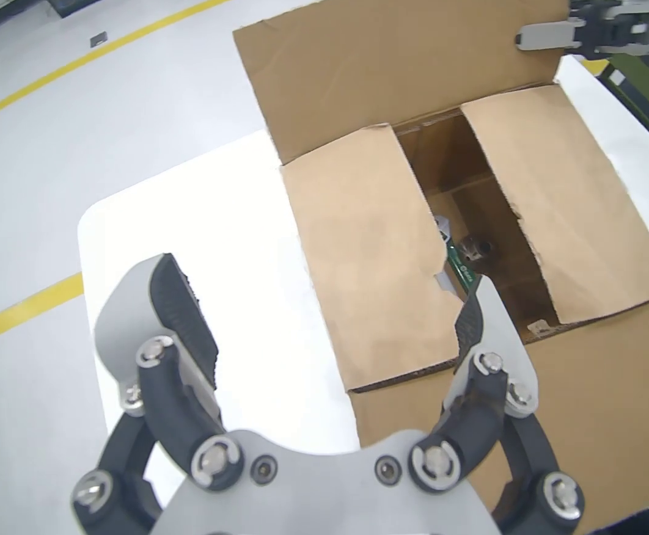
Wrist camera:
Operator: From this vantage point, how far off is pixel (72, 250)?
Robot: It's roughly 125.1 centimeters from the lens.
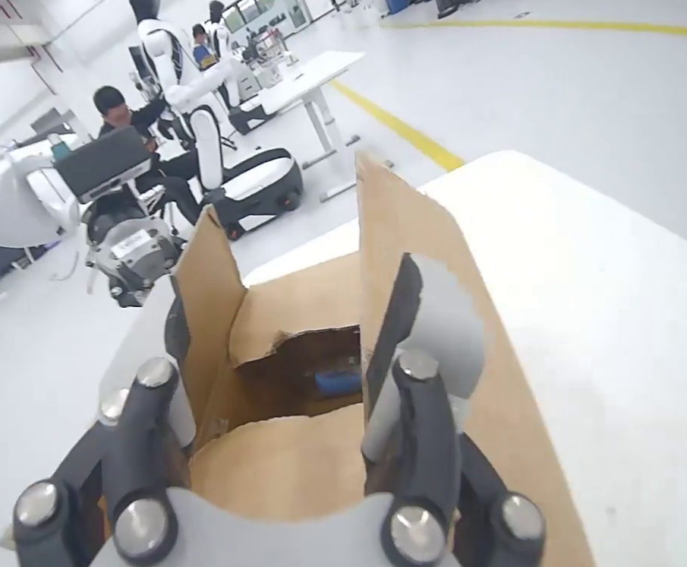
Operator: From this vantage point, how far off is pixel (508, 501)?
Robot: It's roughly 7.4 centimeters from the lens.
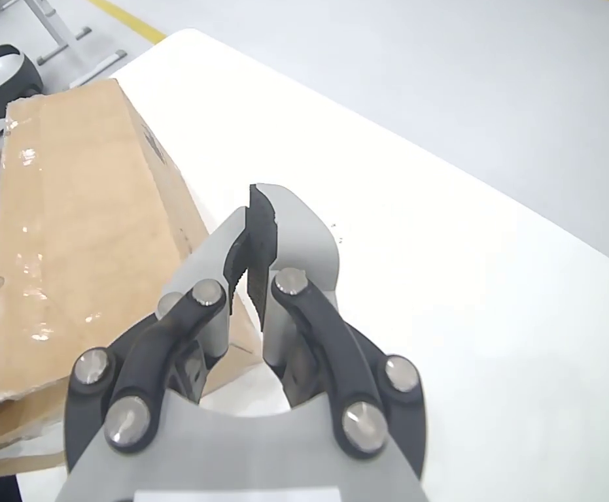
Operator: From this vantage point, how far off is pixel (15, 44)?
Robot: It's roughly 194.7 centimeters from the lens.
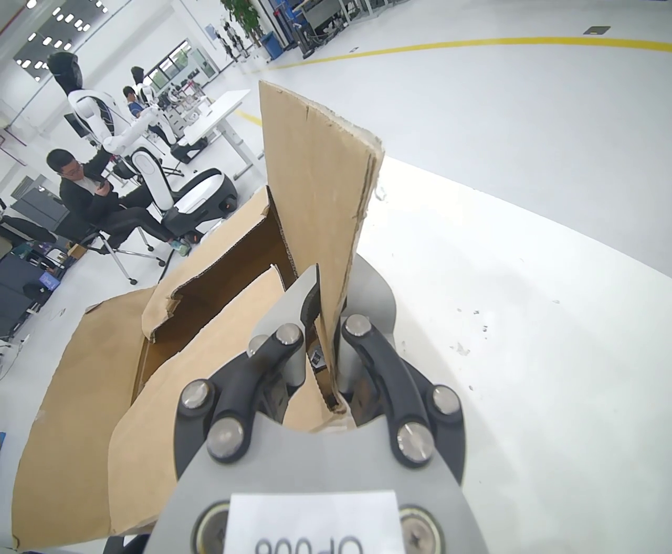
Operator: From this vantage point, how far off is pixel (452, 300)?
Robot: It's roughly 30.7 centimeters from the lens.
